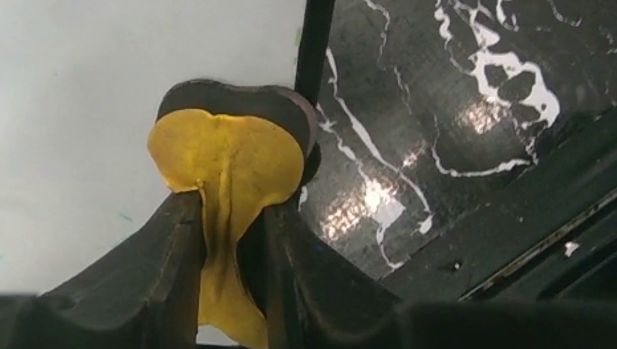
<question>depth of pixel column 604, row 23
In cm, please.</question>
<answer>Around 25.5 cm</answer>
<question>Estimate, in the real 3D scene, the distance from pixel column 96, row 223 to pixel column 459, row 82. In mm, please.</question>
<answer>Around 161 mm</answer>
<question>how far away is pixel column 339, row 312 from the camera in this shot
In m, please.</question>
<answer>Around 0.073 m</answer>
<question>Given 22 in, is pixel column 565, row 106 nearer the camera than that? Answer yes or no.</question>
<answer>Yes</answer>
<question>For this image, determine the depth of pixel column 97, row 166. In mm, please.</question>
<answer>Around 150 mm</answer>
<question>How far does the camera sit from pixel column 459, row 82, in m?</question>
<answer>Around 0.251 m</answer>
